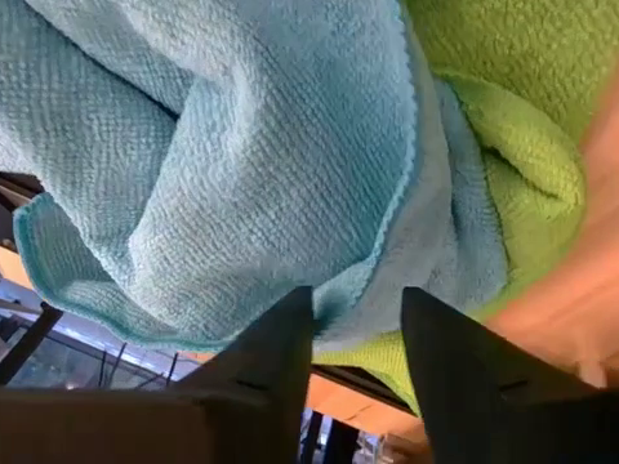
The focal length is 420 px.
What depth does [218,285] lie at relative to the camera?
11.6cm

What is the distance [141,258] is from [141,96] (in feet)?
0.141

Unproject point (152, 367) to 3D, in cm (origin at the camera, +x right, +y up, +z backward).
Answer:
(-109.0, -94.9, -293.1)

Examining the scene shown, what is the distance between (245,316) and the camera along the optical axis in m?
0.124

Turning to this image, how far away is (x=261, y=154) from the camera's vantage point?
0.309 feet

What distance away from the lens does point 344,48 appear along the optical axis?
90 millimetres

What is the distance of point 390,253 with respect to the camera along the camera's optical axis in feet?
0.344

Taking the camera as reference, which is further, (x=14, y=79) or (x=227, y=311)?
(x=227, y=311)

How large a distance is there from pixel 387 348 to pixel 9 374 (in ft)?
6.985

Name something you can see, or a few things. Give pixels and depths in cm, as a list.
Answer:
- towels (231, 168): 9.7 cm

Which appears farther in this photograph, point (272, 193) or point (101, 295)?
point (101, 295)

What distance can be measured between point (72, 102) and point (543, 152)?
0.117 m

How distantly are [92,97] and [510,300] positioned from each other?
17.5 cm

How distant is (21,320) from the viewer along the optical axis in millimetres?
2644

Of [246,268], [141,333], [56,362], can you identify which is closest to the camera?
[246,268]

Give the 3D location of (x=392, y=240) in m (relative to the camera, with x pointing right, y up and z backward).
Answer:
(0.021, -0.002, -0.103)

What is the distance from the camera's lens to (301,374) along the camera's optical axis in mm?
81

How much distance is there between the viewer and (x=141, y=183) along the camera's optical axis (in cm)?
11.6
